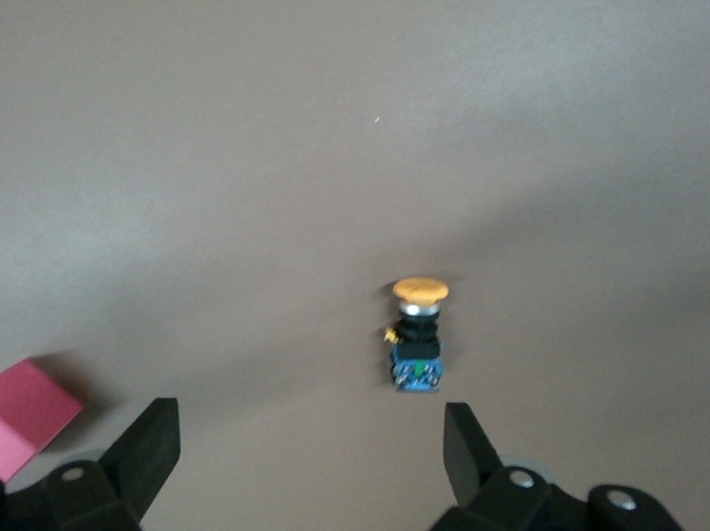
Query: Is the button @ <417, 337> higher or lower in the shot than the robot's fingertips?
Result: higher
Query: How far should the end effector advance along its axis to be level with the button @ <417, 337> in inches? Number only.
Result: 6.2
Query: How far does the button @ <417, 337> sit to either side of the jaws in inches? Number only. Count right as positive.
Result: +2.6
